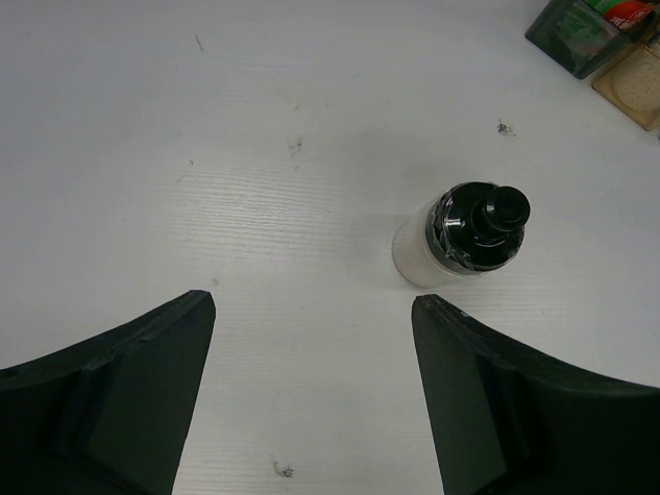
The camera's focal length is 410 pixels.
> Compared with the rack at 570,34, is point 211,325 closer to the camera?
yes
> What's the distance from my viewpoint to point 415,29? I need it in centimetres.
roughly 39.4 cm
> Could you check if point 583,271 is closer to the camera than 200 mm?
no
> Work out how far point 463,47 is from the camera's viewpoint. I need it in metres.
roughly 0.395 m
